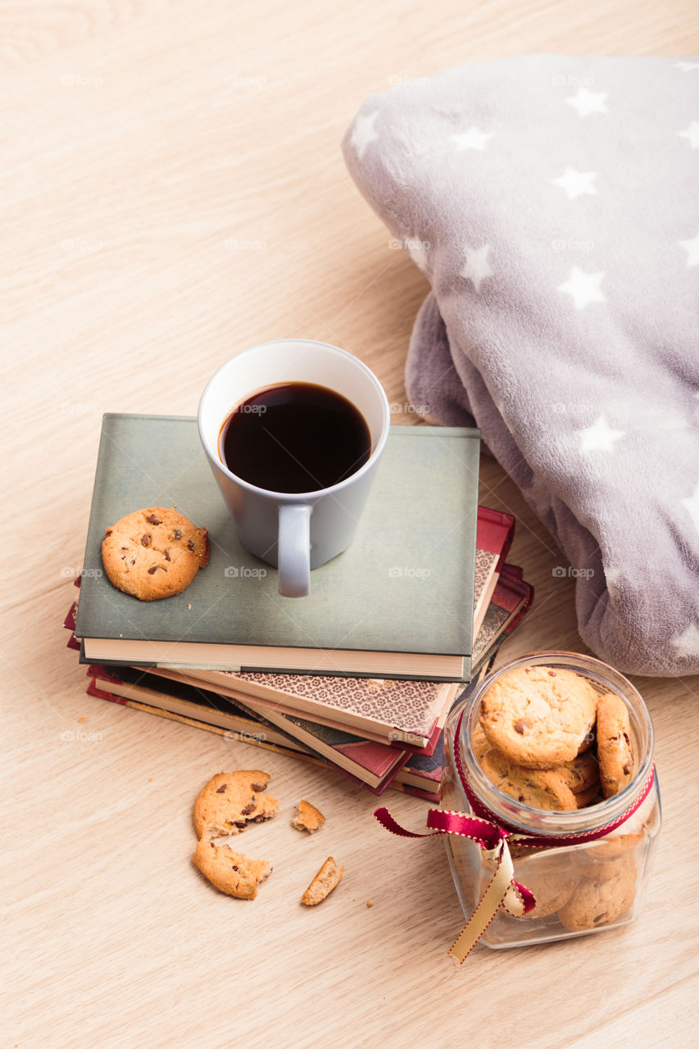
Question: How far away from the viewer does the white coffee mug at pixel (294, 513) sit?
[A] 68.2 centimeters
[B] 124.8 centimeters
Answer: [A] 68.2 centimeters

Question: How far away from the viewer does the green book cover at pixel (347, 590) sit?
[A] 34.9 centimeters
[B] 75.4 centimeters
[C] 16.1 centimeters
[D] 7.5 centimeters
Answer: [B] 75.4 centimeters

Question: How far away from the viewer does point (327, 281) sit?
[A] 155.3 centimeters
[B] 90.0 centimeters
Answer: [B] 90.0 centimeters

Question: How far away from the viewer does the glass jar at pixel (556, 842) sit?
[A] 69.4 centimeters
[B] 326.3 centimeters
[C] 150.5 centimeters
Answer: [A] 69.4 centimeters

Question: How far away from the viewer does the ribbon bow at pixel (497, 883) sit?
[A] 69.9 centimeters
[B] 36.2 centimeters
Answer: [A] 69.9 centimeters

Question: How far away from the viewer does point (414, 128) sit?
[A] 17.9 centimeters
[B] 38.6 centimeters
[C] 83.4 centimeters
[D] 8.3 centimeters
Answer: [C] 83.4 centimeters

